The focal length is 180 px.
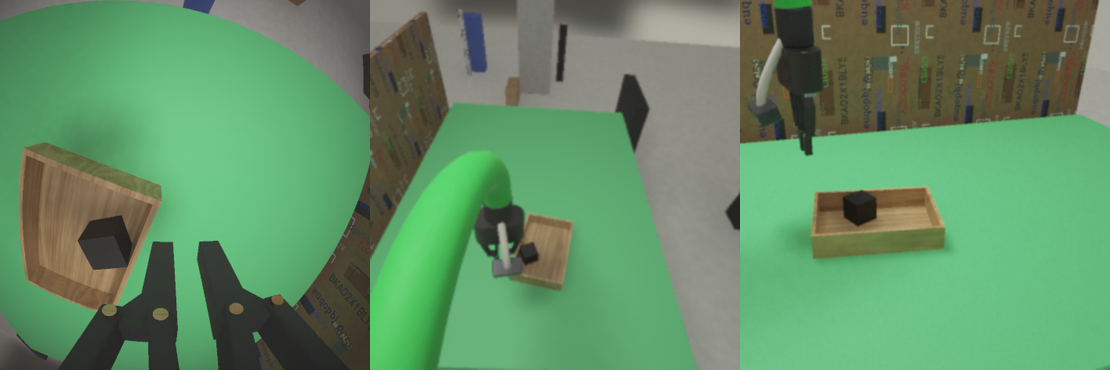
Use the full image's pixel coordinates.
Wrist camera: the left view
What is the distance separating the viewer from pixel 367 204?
0.253 meters

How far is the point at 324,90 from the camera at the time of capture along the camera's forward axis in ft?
0.592

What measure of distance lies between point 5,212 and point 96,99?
0.726 ft

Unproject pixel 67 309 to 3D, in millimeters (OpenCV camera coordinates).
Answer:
(-229, 256, 253)

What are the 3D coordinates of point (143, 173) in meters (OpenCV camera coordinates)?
(-0.043, -0.012, 0.187)

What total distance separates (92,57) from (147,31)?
6.4 cm

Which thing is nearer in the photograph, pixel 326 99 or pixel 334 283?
pixel 326 99

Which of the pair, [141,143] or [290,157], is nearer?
[141,143]

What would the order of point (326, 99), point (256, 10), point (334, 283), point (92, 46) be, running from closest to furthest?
point (92, 46) < point (326, 99) < point (334, 283) < point (256, 10)

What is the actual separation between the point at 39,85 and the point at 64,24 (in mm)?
79

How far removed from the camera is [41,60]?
0.126 metres

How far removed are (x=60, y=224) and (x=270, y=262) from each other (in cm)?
31.5

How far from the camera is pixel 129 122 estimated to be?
16.8 centimetres

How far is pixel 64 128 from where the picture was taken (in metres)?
0.159

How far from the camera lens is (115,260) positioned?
167 millimetres

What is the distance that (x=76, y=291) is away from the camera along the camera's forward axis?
0.682 ft

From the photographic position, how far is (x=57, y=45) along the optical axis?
12.4cm
